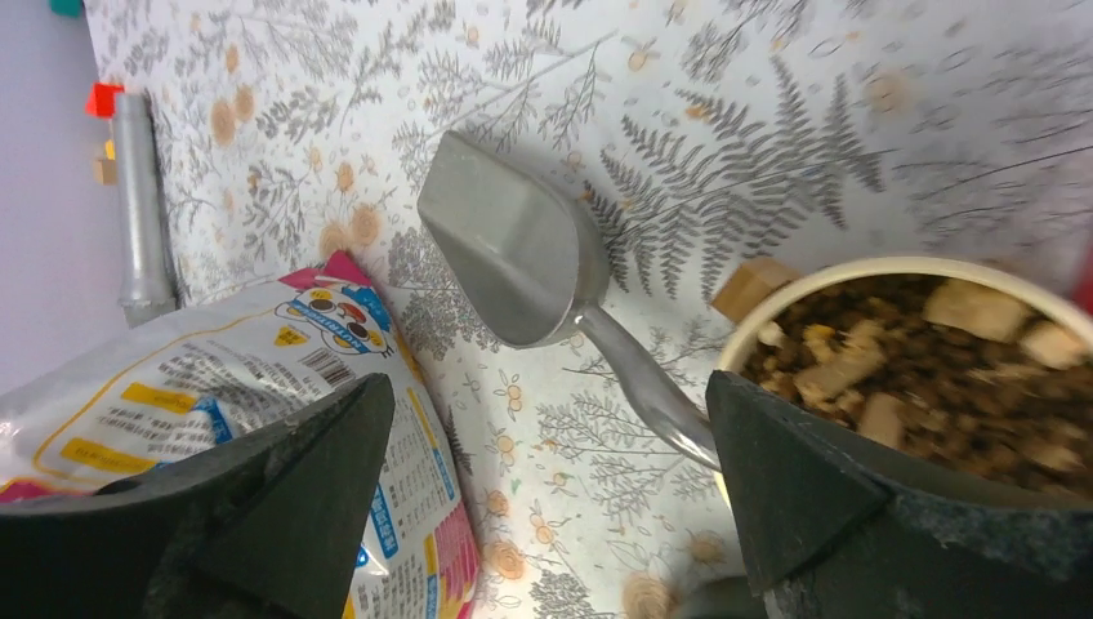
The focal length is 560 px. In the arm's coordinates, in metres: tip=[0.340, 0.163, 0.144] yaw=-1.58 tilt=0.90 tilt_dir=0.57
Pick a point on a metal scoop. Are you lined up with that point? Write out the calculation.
Metal scoop: pixel (513, 232)
Going straight down, the gripper lands at: (720, 314)
Offset right in the picture ≈ -0.093 m
Offset up in the picture ≈ 0.038 m
Picture right, in the arm's axes = (cos(yaw), sin(yaw)) = (cos(-1.58), sin(-1.58)) = (-0.009, -1.000)
Picture up, in the arm's axes = (-sin(yaw), cos(yaw)) = (1.000, -0.009)
Move = offset right × picture right + offset up × picture up = -0.093 × (-0.009, -1.000) + 0.038 × (1.000, -0.009) = (0.039, 0.093) m
Target = tip + move = (0.340, 0.163) + (0.039, 0.093) = (0.379, 0.256) m
Distance to move = √(0.039² + 0.093²) = 0.101 m
Lined up (within 0.02 m)? 0.101 ≥ 0.02, so no
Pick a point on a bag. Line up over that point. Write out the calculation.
Bag: pixel (214, 370)
Going straight down, the gripper lands at: (720, 314)
Offset right in the picture ≈ -0.188 m
Offset up in the picture ≈ -0.024 m
Picture right, in the arm's axes = (cos(yaw), sin(yaw)) = (cos(-1.58), sin(-1.58)) = (-0.009, -1.000)
Picture up, in the arm's axes = (-sin(yaw), cos(yaw)) = (1.000, -0.009)
Move = offset right × picture right + offset up × picture up = -0.188 × (-0.009, -1.000) + (-0.024) × (1.000, -0.009) = (-0.022, 0.188) m
Target = tip + move = (0.340, 0.163) + (-0.022, 0.188) = (0.318, 0.351) m
Distance to move = √((-0.022)² + 0.188²) = 0.189 m
Lined up before the move (within 0.02 m)? 0.189 ≥ 0.02, so no
